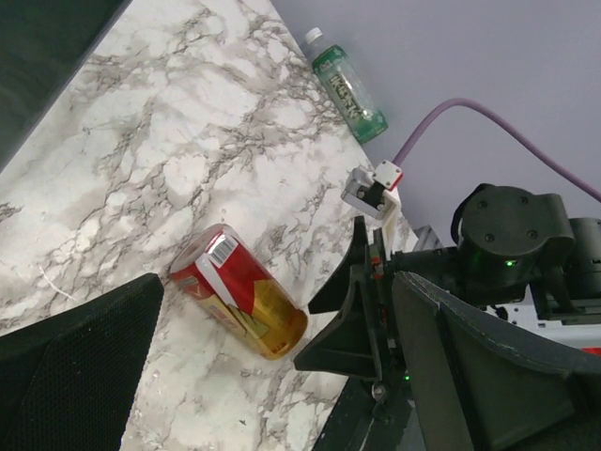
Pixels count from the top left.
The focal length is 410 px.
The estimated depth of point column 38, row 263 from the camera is 32.6 cm.
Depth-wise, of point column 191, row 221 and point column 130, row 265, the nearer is point column 130, row 265.
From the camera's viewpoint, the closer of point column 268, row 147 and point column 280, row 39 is point column 268, row 147.
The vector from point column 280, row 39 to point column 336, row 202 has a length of 29.8 cm.
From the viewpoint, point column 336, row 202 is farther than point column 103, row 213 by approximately 27.5 cm.
